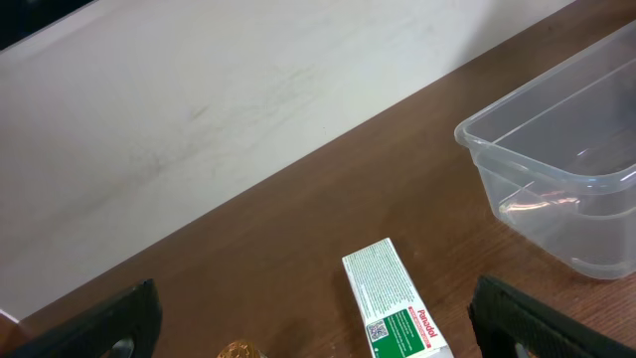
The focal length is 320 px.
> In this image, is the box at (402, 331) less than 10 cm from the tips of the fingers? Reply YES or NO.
NO.
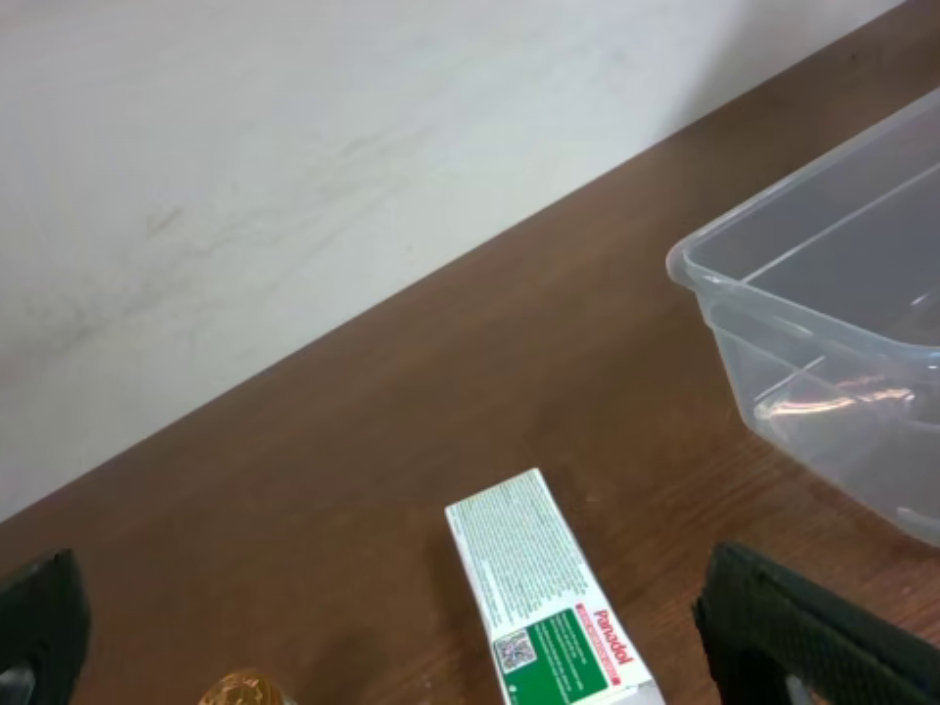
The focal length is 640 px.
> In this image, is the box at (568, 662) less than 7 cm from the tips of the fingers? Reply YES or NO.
NO.
